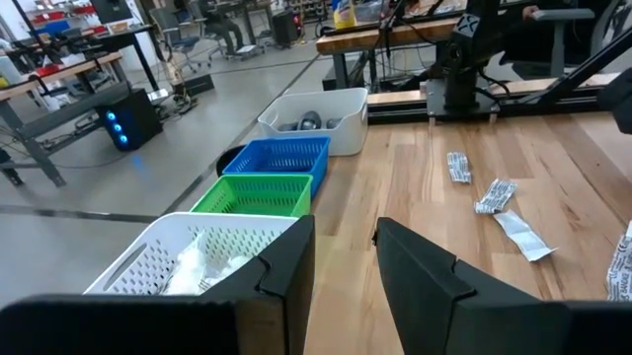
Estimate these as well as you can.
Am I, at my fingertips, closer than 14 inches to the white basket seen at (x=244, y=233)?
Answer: Yep.
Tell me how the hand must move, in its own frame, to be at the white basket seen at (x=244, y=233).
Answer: Left 3.7 inches, down 4.8 inches, forward 8.6 inches.
